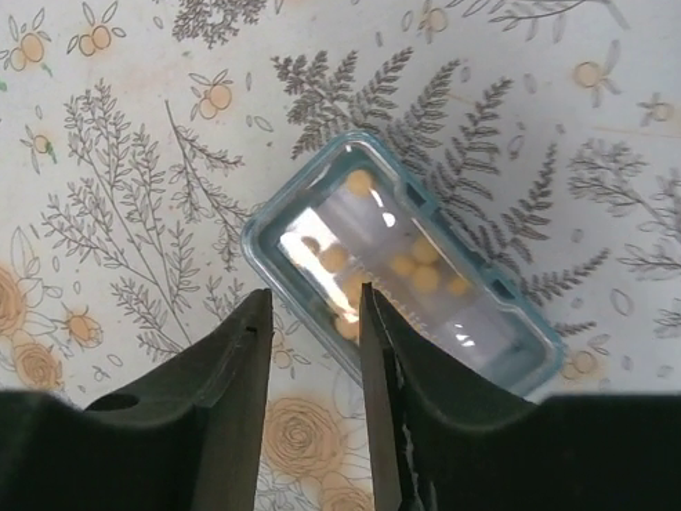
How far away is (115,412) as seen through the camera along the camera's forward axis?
0.066 meters

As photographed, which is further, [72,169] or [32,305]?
[32,305]

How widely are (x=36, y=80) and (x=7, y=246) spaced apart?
0.083 metres

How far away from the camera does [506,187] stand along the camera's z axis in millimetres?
202

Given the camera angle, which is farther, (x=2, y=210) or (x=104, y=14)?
(x=2, y=210)

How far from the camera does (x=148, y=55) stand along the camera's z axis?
222 mm

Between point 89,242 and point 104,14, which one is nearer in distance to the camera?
point 104,14

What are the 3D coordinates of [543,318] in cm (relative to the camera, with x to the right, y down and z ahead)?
(7.7, 2.4, 21.0)

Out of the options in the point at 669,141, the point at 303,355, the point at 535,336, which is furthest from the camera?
the point at 303,355

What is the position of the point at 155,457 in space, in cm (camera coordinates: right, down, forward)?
(-1.6, 1.8, 4.8)

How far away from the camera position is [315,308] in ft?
0.749

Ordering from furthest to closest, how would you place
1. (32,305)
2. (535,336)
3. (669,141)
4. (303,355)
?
(32,305) > (303,355) > (535,336) > (669,141)

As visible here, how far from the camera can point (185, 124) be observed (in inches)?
8.88

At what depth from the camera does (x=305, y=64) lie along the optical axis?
0.209 metres

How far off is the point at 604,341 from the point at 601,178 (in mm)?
61

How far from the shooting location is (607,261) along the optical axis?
0.201 m

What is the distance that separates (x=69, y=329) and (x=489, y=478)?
261mm

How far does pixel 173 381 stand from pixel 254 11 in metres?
0.170

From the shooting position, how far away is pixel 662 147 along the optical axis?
0.188 m

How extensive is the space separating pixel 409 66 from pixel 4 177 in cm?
19.7

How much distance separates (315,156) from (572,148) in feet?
0.310

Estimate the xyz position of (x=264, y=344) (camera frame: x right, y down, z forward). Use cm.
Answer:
(-1.8, 2.0, 12.5)

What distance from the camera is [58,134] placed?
24.1cm
